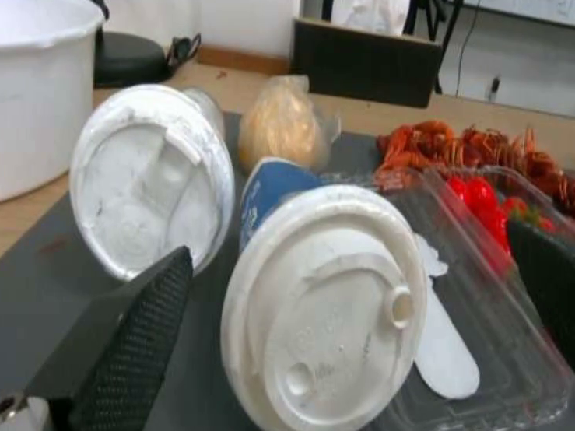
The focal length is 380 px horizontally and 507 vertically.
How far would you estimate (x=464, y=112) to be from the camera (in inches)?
23.89

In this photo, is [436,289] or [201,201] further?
[436,289]

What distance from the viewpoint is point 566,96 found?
2.606 meters

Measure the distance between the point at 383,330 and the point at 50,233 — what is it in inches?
9.21

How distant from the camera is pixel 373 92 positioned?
0.574 metres

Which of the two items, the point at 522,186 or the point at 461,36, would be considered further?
the point at 461,36

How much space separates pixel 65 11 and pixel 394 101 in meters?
0.432

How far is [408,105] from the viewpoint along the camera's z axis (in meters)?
0.583

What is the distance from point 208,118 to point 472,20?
107.28 inches

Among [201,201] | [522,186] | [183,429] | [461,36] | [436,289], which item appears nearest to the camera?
[183,429]

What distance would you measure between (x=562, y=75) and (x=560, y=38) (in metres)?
0.214

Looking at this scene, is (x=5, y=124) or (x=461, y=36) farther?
(x=461, y=36)

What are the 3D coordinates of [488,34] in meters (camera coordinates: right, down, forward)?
(1.357, -0.918, 2.451)

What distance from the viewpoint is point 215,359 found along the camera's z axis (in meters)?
0.201

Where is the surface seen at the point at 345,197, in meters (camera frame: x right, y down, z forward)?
(0.022, -0.005, 0.140)

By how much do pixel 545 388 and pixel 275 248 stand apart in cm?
16.3

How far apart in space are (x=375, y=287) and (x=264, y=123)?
20.8 centimetres

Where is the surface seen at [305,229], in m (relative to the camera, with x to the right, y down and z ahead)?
(0.007, 0.004, 0.137)

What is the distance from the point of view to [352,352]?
14.7 centimetres

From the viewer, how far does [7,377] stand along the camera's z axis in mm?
186

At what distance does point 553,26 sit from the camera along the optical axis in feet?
7.417

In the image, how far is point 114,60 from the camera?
0.498 meters

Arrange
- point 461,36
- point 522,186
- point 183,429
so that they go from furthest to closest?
point 461,36 > point 522,186 > point 183,429
